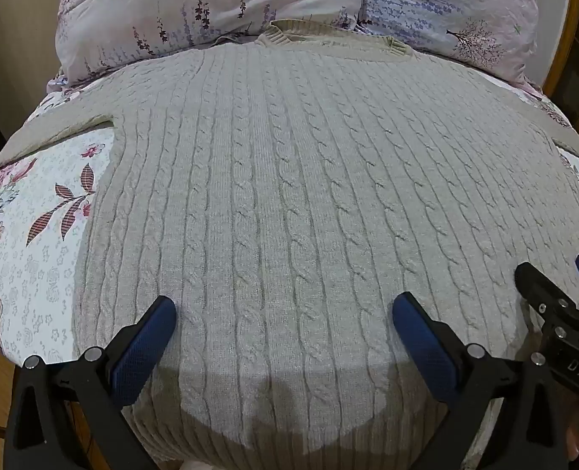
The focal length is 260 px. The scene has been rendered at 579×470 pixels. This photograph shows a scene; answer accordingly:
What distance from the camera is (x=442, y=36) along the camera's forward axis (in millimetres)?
289

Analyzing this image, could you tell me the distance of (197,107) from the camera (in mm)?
193

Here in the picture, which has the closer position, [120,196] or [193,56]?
[120,196]

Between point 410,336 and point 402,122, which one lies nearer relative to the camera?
point 410,336

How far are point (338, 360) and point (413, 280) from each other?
2.07 inches

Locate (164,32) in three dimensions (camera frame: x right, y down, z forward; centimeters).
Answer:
(-17.7, -28.7, 25.4)

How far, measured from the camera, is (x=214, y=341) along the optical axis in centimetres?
10.1

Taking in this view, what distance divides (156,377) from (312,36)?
0.407m

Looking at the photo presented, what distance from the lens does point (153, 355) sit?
80 mm

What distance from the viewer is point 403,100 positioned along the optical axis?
20.8 cm

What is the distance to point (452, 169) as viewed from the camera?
0.512 feet

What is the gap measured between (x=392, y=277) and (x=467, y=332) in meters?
0.049

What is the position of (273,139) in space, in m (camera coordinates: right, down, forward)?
(-0.011, -0.065, 0.168)

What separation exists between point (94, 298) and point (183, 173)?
0.093 meters

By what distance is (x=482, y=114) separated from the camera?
0.689 feet

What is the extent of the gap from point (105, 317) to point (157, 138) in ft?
0.441

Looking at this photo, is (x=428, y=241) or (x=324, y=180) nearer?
(x=428, y=241)

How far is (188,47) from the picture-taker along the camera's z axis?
29.7cm

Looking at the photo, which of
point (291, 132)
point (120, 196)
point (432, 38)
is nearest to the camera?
point (120, 196)

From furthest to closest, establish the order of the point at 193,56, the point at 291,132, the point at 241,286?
the point at 193,56 → the point at 291,132 → the point at 241,286

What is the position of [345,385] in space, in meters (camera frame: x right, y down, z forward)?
(0.023, 0.062, 0.092)

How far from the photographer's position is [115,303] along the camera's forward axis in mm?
106

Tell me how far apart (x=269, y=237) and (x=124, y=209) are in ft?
0.306
